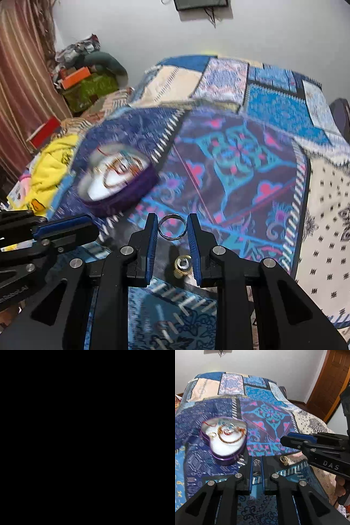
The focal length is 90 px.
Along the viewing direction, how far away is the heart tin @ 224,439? It's 0.163 meters away.
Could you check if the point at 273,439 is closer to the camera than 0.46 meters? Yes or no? Yes.
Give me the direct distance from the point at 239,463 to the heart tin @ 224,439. Best guess: 0.055 meters.
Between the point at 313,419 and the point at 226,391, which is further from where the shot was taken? It would be the point at 226,391.
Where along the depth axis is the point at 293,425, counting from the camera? The camera is 0.299 meters from the point at 293,425.
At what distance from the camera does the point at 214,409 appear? Close to 0.220 meters.
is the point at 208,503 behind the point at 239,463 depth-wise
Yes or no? No.
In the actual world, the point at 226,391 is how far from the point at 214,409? Looks like 0.337 meters.
